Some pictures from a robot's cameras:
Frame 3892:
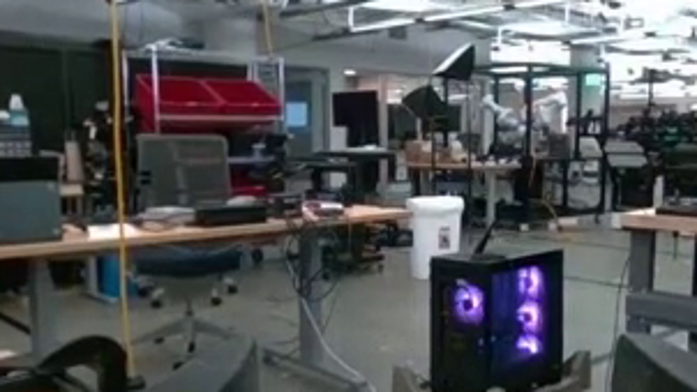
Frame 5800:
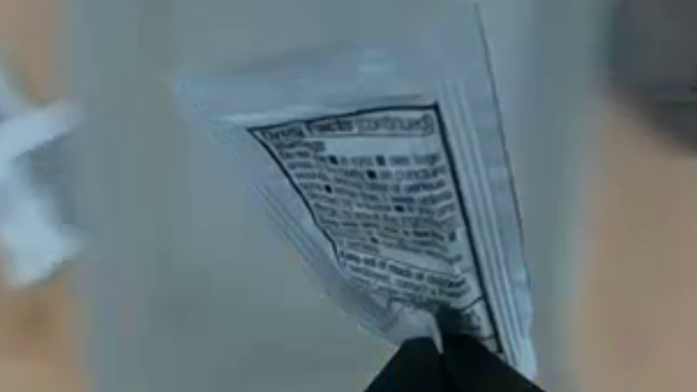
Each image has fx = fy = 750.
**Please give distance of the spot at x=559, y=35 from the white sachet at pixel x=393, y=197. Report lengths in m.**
about 0.18 m

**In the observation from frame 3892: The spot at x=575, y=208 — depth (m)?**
about 4.96 m

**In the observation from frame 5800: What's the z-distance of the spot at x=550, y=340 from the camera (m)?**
about 0.28 m

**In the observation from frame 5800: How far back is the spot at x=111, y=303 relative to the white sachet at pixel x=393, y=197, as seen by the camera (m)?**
about 0.18 m

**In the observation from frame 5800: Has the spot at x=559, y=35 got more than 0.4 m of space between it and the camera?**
no

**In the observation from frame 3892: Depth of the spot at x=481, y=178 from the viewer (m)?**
about 5.00 m

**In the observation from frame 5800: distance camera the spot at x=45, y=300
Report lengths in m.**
about 0.28 m

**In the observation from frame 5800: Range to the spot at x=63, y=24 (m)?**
about 0.26 m

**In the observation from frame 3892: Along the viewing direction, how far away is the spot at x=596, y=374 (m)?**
about 2.93 m

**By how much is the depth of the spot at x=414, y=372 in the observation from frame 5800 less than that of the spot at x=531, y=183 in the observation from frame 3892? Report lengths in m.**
4.82 m

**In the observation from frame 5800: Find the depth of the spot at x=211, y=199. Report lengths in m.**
about 0.27 m

